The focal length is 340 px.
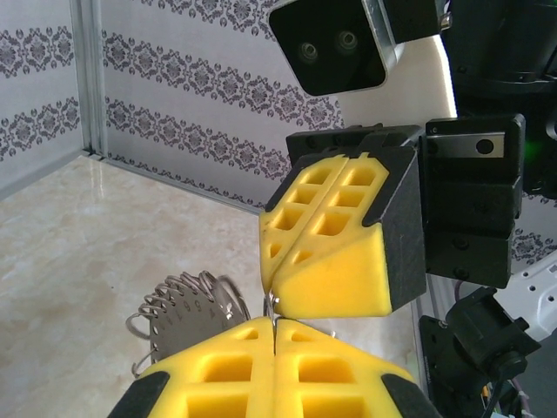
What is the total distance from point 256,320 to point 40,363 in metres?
0.406

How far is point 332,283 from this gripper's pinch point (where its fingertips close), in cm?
2.5

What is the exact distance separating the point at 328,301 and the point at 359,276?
13mm

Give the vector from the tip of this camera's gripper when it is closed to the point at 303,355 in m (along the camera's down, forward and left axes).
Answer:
(-0.004, -0.022, -0.006)

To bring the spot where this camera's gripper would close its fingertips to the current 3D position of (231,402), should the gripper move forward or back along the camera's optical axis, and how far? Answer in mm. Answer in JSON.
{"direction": "back", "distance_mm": 34}

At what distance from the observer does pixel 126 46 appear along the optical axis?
2.187ft

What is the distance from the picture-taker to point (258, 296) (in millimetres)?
521

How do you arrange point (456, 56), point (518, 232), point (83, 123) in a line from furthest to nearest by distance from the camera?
1. point (83, 123)
2. point (518, 232)
3. point (456, 56)

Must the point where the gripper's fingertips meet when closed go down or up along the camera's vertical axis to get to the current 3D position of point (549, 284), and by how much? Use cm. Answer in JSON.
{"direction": "down", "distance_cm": 4.4}

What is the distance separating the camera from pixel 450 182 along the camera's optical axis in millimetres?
139

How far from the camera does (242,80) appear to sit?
0.646 m

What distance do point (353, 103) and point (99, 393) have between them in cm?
39.0

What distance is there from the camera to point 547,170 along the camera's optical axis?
7.93 inches

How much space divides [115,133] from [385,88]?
763mm

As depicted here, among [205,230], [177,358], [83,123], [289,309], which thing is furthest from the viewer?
[83,123]

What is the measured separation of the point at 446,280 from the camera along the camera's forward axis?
2.134 ft

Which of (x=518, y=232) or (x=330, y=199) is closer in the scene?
(x=330, y=199)

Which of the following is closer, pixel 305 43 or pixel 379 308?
pixel 379 308

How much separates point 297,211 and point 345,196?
0.72 inches

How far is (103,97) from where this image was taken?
735 millimetres

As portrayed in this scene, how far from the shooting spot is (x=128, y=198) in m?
0.642

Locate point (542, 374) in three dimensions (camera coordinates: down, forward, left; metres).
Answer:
(0.249, 0.519, -0.413)

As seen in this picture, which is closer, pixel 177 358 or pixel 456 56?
pixel 177 358

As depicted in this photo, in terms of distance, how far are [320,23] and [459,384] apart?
0.479 metres

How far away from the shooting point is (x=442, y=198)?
14.3 cm

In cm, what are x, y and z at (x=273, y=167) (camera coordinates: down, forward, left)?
(-9.3, 72.3, -0.2)

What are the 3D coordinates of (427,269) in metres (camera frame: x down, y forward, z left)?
(0.026, 0.156, -0.071)
